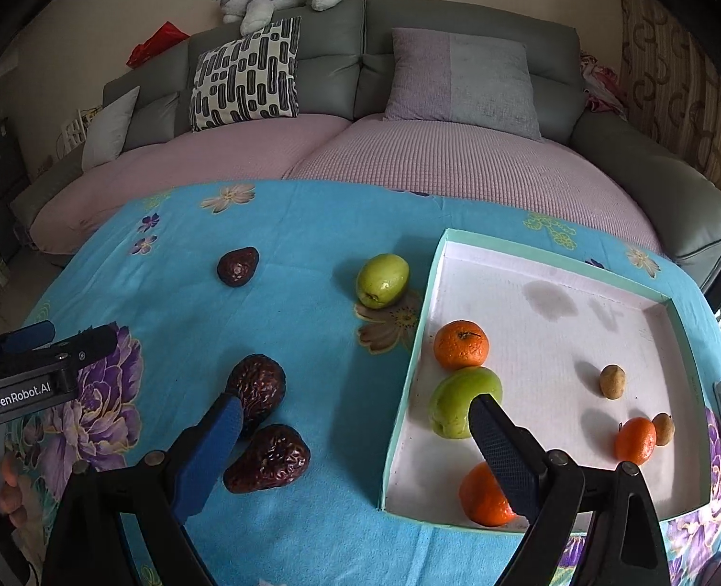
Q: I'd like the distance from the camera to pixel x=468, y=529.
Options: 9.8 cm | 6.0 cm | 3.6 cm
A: 9.8 cm
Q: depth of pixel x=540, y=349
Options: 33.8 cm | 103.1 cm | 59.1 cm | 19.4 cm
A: 19.4 cm
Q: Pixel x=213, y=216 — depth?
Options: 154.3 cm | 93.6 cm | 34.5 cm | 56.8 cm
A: 34.5 cm
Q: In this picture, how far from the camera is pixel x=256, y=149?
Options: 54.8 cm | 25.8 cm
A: 54.8 cm
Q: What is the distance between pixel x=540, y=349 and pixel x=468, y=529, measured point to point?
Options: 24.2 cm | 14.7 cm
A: 14.7 cm
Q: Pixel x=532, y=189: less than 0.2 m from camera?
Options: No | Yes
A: No
